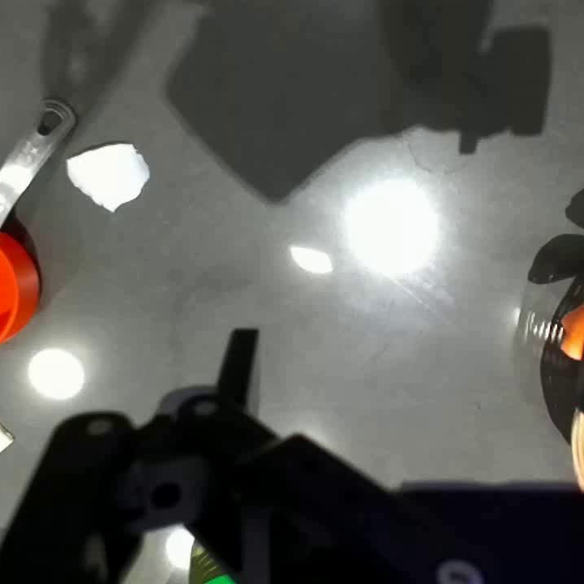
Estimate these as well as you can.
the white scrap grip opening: 4 centimetres
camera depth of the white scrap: 33 centimetres
